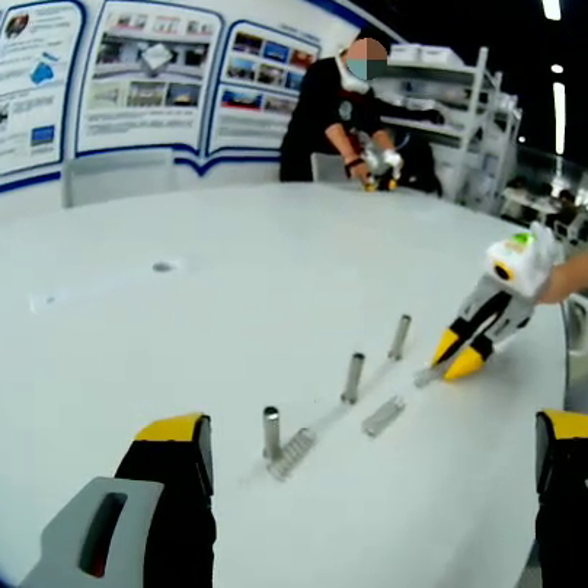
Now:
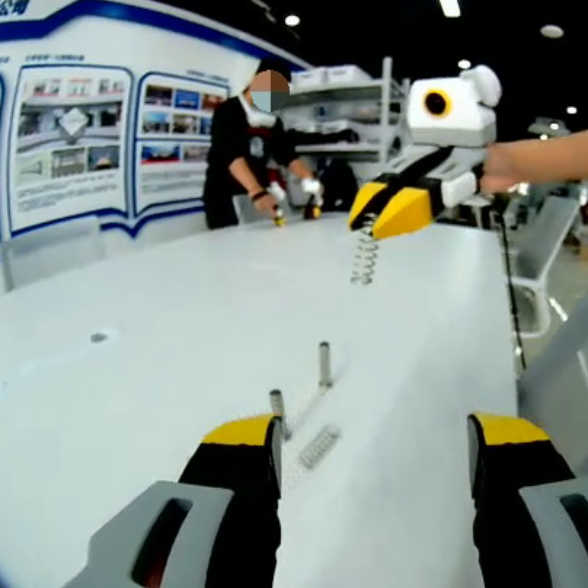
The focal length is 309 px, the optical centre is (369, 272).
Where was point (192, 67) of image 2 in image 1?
[285, 22]
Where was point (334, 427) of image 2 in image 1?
[400, 399]
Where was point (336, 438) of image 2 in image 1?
[400, 411]
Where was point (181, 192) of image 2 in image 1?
[257, 140]
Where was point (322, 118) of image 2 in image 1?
[408, 94]
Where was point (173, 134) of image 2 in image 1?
[258, 83]
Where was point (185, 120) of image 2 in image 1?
[272, 71]
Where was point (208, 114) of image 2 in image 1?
[297, 70]
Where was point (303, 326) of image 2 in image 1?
[377, 295]
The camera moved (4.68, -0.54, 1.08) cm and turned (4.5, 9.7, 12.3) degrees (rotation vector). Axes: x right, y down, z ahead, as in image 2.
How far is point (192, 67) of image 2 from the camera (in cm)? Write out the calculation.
Match in image 1: (285, 22)
Lens distortion: too large to triangulate
Depth by eye ≈ 181.7 cm
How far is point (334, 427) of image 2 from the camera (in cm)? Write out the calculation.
Match in image 1: (400, 399)
Lens distortion: too large to triangulate
Depth by eye ≈ 28.2 cm
